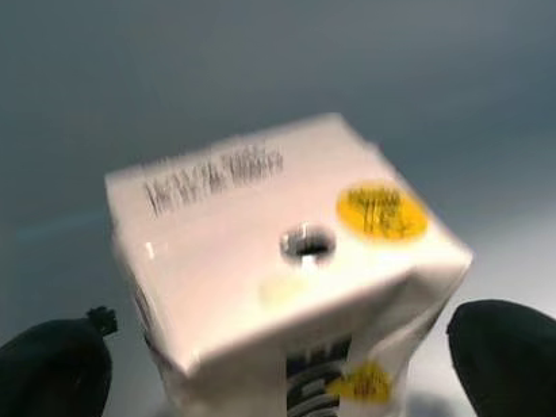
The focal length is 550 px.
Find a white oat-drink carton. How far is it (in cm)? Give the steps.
Pixel: (290, 264)
Edges: (161, 372), (465, 269)
Span in the image = √((465 - 161)² + (372 - 269)²) = 321 px
Actual span ≈ 4.6 cm
Depth = focal length · actual span / span in the image = 550 · 4.6 / 321 = 7.9 cm
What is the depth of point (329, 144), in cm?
10.0
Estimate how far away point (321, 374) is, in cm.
8.7
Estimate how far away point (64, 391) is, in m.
0.079
